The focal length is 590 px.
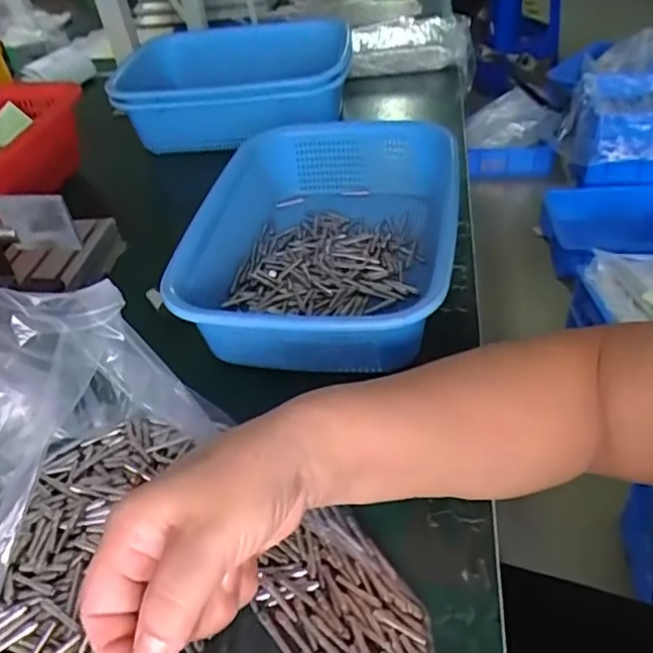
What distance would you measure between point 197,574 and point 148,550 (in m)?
0.03

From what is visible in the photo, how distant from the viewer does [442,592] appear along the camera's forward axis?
1.049ft

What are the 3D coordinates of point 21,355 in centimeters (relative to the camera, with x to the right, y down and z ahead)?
(-17.6, 1.7, 34.4)

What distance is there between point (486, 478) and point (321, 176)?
39.1 cm

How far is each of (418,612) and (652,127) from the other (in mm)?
1683

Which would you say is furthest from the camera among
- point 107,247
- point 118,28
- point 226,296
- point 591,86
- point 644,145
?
point 591,86

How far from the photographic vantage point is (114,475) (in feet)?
1.27

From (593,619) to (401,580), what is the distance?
1.094 feet

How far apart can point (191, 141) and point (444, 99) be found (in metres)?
0.38

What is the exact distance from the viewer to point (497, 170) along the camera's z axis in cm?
228.6

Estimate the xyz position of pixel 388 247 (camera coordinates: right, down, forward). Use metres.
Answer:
(0.056, -0.072, 0.540)

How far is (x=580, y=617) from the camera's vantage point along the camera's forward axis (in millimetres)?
552

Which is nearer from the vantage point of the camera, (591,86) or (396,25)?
(396,25)

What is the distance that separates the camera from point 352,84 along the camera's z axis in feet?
2.85

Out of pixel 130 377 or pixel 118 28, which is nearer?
pixel 130 377

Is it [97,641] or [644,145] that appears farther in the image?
[644,145]

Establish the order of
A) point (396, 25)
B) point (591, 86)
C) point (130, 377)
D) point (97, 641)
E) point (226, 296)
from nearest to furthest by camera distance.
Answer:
point (97, 641) < point (130, 377) < point (226, 296) < point (396, 25) < point (591, 86)

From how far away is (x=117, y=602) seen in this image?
0.26 metres

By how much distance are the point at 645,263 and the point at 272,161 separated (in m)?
1.02

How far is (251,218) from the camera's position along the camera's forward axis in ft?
1.89

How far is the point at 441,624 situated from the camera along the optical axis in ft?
1.01

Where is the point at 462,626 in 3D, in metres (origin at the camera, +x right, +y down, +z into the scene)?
(0.070, 0.155, 0.307)

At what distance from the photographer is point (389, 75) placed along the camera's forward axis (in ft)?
2.89
